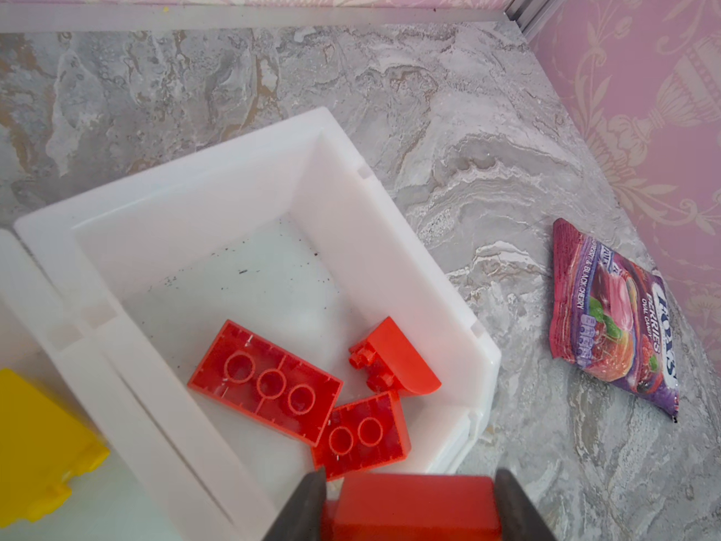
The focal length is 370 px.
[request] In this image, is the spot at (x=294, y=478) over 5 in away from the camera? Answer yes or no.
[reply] yes
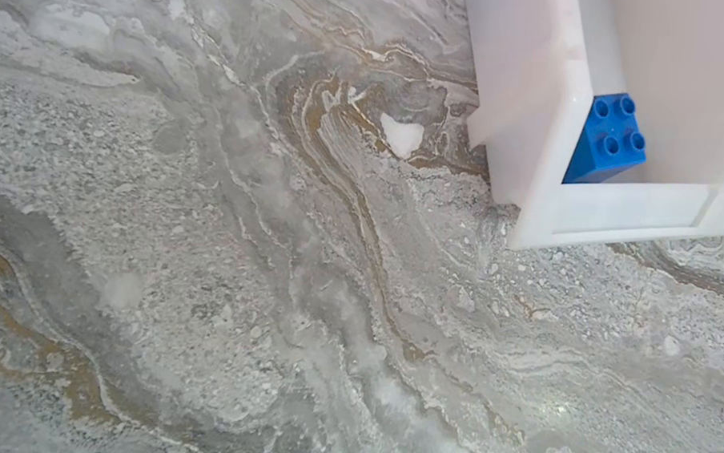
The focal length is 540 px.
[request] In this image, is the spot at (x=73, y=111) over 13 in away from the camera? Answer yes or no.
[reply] no
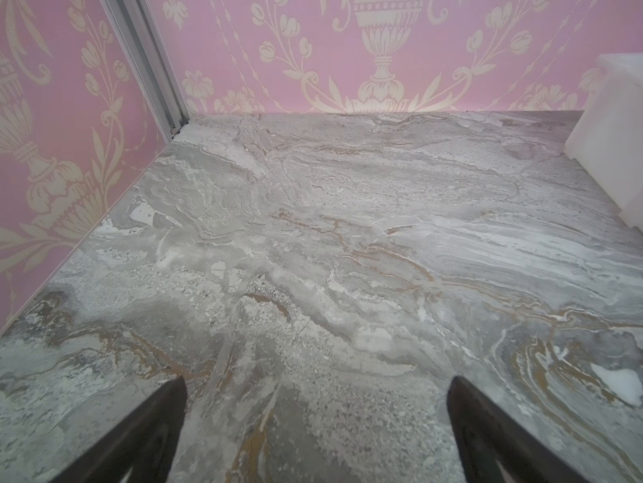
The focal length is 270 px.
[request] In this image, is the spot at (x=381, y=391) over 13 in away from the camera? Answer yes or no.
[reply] no
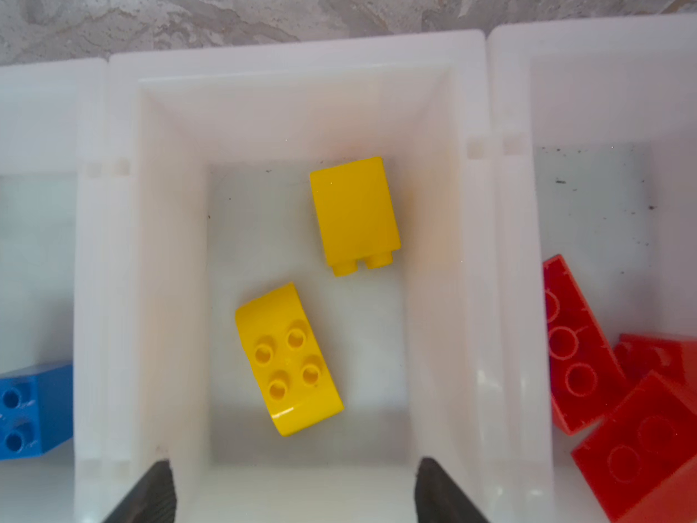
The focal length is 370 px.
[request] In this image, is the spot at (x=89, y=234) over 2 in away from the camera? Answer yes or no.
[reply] yes
